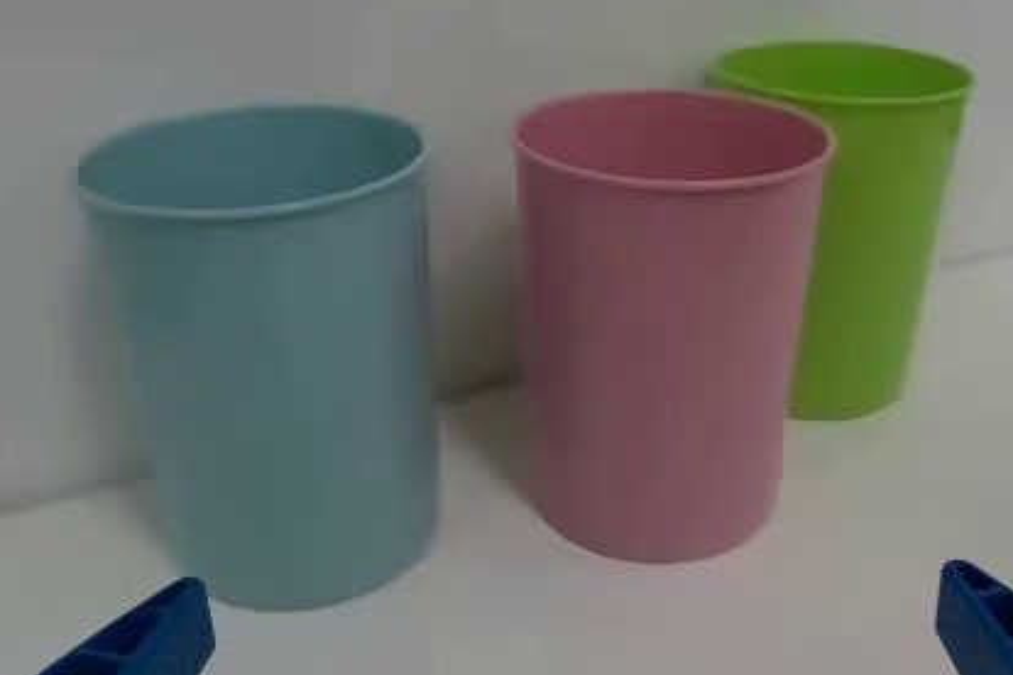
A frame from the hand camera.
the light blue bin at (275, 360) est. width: 147 millimetres
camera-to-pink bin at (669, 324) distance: 455 millimetres
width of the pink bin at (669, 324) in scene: 143 millimetres
